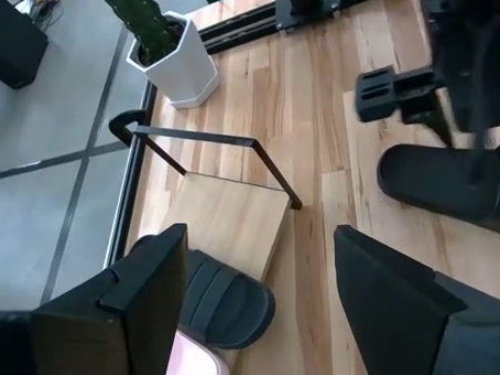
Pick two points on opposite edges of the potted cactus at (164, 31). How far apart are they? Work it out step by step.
Physical size ≈ 12.7 cm
Edges: (131, 48), (189, 19)
Apparent size = √((189 - 131)² + (48 - 19)²) = 65 px
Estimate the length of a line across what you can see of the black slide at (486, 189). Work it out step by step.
Physical size ≈ 9.3 cm
Edges: (477, 224), (497, 148)
Apparent size = √((497 - 477)² + (224 - 148)²) = 79 px
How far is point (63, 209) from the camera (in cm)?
224.1
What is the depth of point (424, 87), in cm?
28.3
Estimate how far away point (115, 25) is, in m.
3.073
